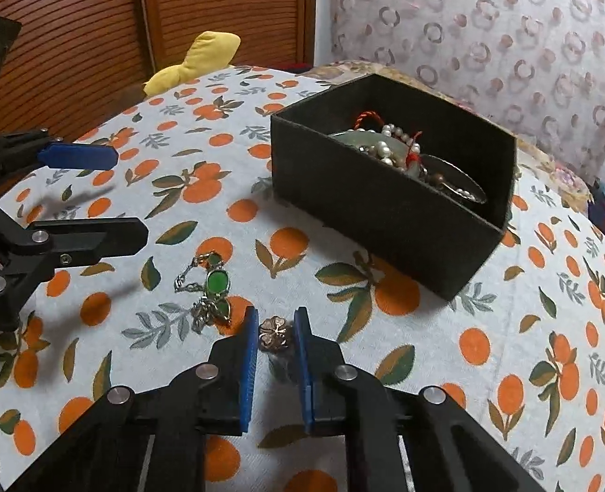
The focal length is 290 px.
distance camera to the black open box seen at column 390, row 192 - 0.125 m
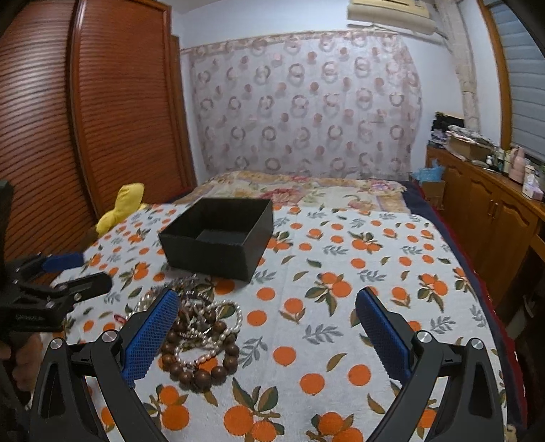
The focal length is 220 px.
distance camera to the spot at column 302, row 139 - 2.023 m
